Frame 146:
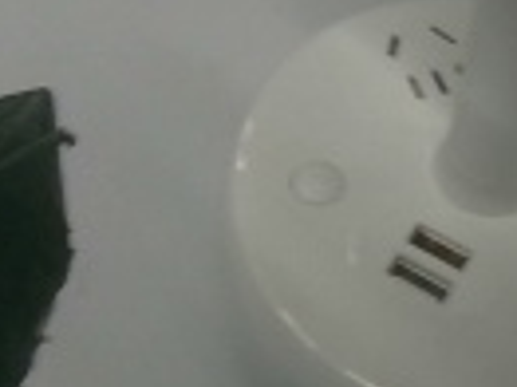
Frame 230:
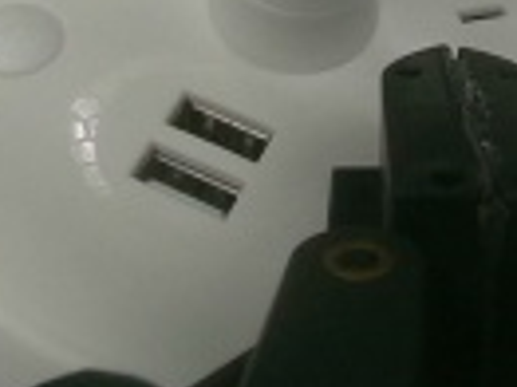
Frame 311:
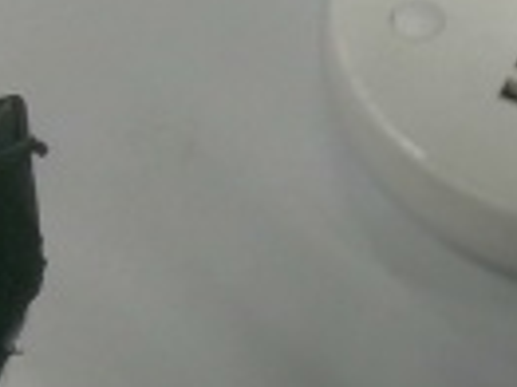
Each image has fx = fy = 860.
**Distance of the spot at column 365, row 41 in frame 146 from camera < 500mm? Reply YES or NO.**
YES

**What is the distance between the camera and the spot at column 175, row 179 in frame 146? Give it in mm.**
Maybe 231mm.

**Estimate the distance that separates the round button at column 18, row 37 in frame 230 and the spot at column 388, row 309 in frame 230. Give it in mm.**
approx 74mm

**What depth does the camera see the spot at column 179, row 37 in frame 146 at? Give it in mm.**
Estimated at 257mm.

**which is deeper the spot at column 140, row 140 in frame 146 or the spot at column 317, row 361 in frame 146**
The spot at column 140, row 140 in frame 146 sits farther back.

